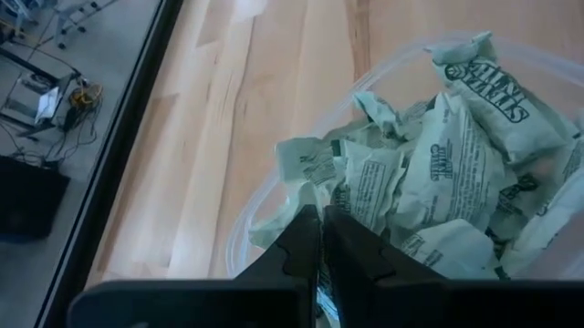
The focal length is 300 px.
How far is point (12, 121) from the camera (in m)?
2.537
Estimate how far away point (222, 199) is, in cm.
20.9
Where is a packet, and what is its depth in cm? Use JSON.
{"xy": [457, 176], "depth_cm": 9.9}
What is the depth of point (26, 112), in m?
2.602
